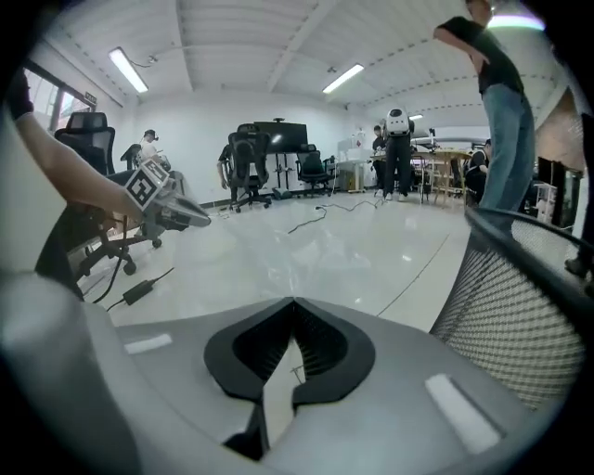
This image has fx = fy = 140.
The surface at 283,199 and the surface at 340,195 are 4 feet apart.
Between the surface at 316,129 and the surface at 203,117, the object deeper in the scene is the surface at 316,129.
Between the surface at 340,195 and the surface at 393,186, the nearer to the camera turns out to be the surface at 393,186.
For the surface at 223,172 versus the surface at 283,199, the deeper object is the surface at 283,199.
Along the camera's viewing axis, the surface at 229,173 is 6 feet out.
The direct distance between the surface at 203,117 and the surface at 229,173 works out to 7 feet.
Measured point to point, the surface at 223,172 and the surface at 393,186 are 9 feet apart.
